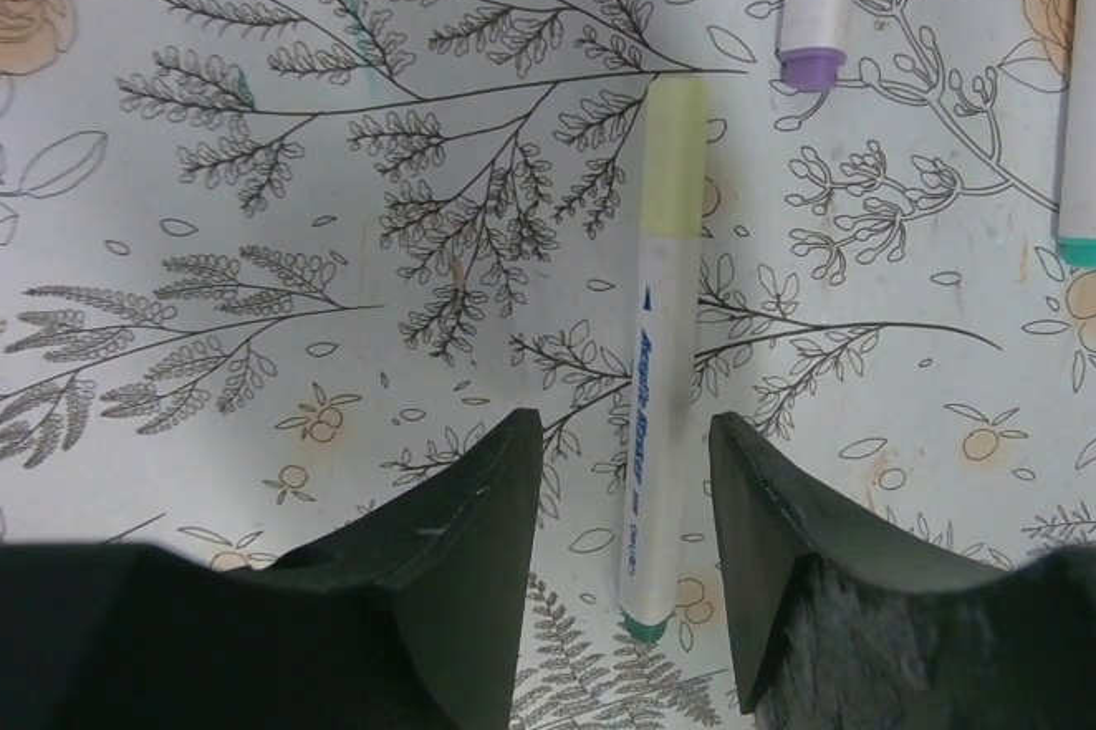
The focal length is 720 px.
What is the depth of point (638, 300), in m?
0.154
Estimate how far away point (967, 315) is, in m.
0.161
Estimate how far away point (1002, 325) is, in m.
0.162
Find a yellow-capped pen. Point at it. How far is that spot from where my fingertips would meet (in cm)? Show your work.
Where the fingertips would meet: pixel (625, 429), depth ≈ 14.9 cm
Yellow-capped pen: pixel (651, 351), depth ≈ 15.5 cm
Ahead = object depth - fingertip depth = 15.5 - 14.9 = 0.6 cm
Right of the fingertips ≈ 0.6 cm
Down from the fingertips ≈ -1.6 cm
Straight-line distance = sqrt(ahead^2 + right^2 + down^2) = sqrt(0.6^2 + 0.6^2 + (-1.6)^2) = 1.8 cm
